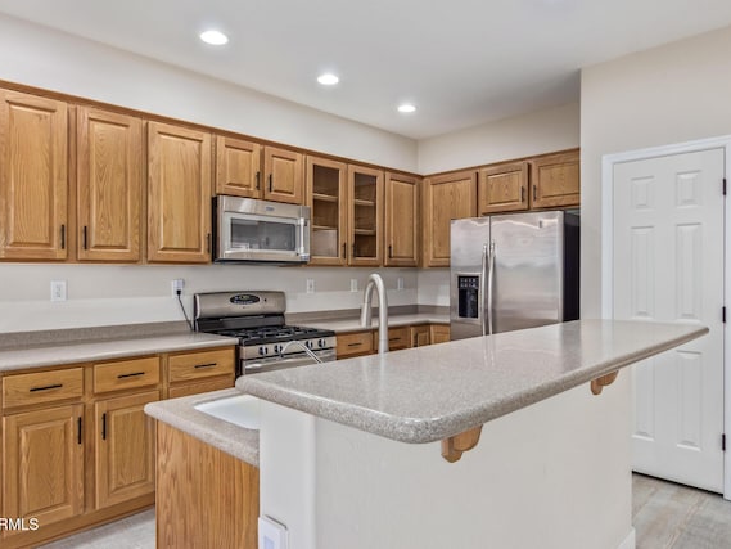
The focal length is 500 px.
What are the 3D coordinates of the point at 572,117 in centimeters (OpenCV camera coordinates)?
(173, -131, 424)

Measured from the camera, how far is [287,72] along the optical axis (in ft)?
11.7

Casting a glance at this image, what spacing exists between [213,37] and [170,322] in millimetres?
1864

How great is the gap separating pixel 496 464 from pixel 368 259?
3.30 metres

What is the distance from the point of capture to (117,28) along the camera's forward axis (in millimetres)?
2927

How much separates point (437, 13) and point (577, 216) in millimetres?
1986

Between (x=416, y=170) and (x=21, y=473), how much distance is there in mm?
4284

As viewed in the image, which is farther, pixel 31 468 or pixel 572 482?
pixel 31 468

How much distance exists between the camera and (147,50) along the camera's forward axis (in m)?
3.22

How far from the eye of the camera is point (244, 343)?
3.17 metres

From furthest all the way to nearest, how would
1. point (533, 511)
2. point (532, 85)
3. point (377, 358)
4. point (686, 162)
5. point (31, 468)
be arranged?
1. point (532, 85)
2. point (686, 162)
3. point (31, 468)
4. point (533, 511)
5. point (377, 358)

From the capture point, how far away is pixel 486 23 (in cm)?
288

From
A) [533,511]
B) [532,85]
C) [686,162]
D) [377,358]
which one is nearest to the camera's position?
[377,358]

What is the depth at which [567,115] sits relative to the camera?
168 inches

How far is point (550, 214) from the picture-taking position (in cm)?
364

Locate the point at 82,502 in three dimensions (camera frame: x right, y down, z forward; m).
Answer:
(-1.43, 1.15, 2.52)

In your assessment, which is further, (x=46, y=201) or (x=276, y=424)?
(x=46, y=201)

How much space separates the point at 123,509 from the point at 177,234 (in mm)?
1613

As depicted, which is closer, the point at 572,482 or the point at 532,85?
the point at 572,482

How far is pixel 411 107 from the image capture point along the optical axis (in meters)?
4.34

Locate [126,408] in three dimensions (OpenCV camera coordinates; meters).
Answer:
(-1.28, 0.72, 2.68)

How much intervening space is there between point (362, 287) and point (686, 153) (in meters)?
2.87

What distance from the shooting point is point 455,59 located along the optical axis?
3.37m
